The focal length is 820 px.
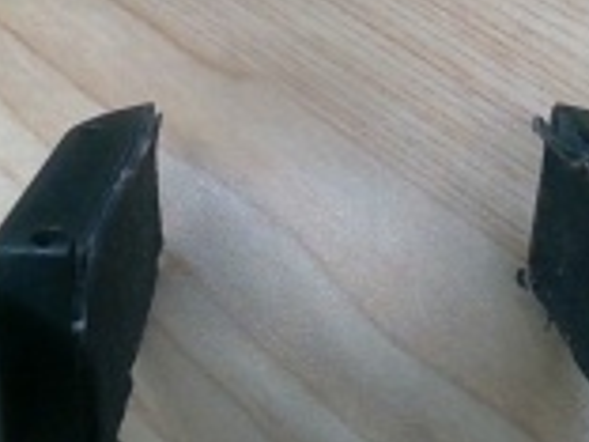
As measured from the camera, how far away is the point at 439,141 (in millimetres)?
118

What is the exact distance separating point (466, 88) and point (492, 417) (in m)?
0.048

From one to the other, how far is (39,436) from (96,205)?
0.019 m

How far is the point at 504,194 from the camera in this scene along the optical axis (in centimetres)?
11.5

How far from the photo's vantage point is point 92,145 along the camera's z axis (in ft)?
0.270

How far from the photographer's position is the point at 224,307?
108 mm

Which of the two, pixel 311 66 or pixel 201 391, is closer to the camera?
pixel 201 391

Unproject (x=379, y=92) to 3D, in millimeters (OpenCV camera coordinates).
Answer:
(13, -19, 122)

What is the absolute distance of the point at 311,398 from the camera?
10.3cm

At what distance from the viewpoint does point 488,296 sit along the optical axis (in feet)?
0.357

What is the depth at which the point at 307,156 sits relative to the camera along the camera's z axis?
4.61 inches

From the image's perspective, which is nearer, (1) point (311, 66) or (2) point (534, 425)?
(2) point (534, 425)

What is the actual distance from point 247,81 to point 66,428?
0.067m

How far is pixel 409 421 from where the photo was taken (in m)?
0.102

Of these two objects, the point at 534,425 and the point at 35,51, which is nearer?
the point at 534,425

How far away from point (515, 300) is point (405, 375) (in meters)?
0.018

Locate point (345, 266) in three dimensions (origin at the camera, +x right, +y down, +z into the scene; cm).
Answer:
(0.7, 0.6, 11.0)

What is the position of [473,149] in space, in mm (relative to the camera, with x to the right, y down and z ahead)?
(26, -11, 118)

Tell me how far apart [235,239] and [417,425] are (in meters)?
0.033

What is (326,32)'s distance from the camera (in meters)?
0.126
